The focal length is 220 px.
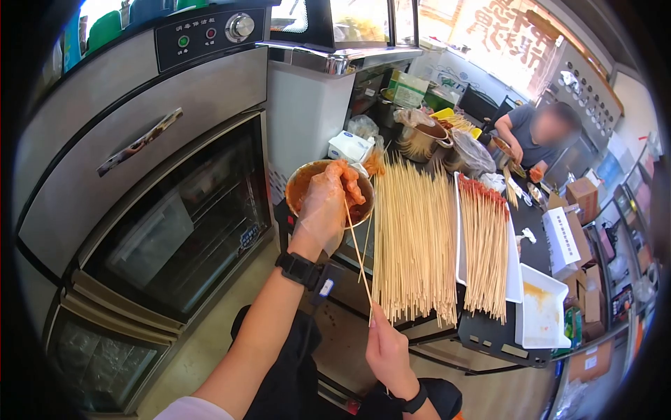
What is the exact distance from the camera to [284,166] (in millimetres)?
654

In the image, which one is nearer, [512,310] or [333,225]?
[333,225]

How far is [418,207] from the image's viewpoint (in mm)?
537

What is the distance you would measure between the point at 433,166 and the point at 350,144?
1.056ft

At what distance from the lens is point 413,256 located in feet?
1.467

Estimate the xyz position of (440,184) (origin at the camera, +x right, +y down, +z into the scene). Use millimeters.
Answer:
(313, -82, 618)

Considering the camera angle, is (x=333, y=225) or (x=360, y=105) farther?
(x=360, y=105)

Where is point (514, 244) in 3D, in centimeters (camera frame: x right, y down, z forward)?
(51.7, 9.9, 47.8)

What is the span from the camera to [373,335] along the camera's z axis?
0.263 m

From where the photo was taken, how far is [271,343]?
0.246m

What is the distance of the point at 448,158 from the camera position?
0.692 metres

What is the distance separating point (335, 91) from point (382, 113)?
0.385m

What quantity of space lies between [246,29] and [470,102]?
7.535 feet

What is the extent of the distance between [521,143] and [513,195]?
0.449 m

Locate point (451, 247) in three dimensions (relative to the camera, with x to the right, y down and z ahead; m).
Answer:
(0.267, 0.089, 0.464)

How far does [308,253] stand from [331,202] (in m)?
0.076

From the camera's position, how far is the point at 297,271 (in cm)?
27.7

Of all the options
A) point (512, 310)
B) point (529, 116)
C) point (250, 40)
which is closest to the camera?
point (250, 40)

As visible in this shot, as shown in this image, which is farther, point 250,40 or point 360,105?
point 360,105

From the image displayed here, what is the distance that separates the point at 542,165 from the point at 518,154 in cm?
21.8

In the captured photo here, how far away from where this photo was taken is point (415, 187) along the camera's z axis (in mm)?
579

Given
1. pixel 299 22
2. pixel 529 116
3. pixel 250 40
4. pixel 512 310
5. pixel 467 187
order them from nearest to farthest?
pixel 250 40
pixel 299 22
pixel 512 310
pixel 467 187
pixel 529 116

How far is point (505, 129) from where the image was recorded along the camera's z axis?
0.833m
